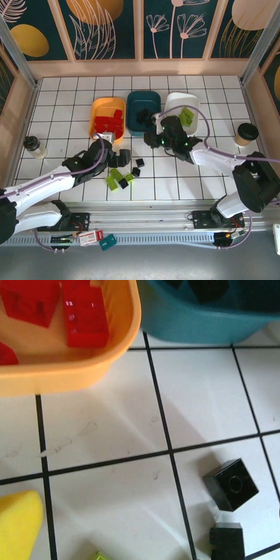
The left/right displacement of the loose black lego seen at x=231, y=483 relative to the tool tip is 5.8 centimetres to the right.
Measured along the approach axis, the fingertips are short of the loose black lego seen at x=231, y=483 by 8.1 centimetres.
